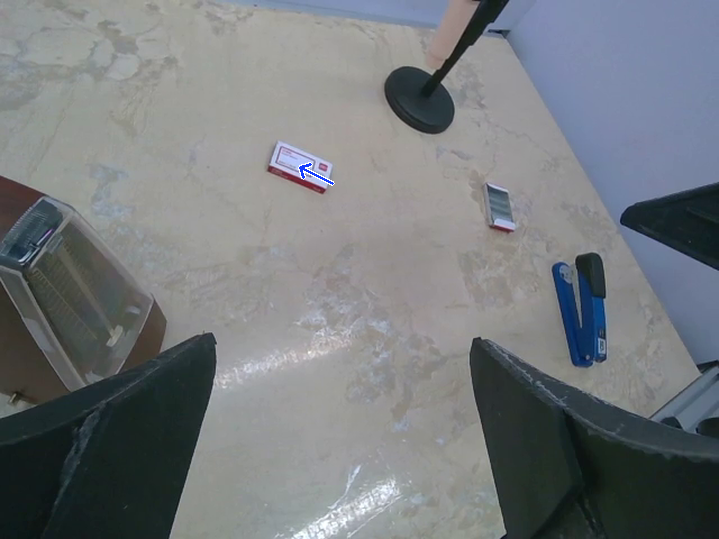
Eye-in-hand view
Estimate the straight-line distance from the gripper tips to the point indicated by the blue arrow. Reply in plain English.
Distance from the fingertips to the point indicated by the blue arrow: 0.379 m.
